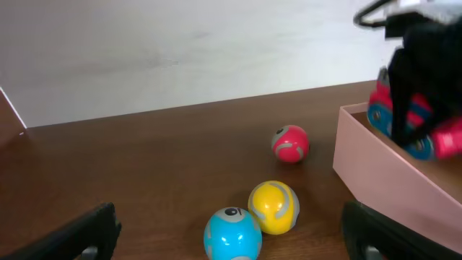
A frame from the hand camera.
Is the red ball seen at (291, 143) inside a full-height crop that spans from the image's right edge to the gripper? -> yes
After mirroring the image top-to-bottom, which would appear higher, the yellow ball seen at (273, 199) or the red ball seen at (291, 143)? -> the yellow ball
